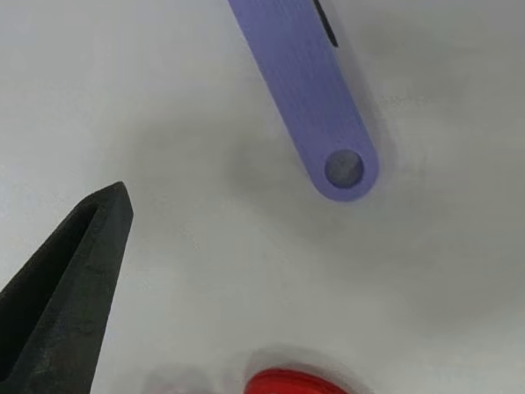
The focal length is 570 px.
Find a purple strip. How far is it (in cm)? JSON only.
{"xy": [321, 143], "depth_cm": 14.3}
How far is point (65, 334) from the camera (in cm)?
8.7
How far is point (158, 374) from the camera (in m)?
0.163
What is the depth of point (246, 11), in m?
0.137
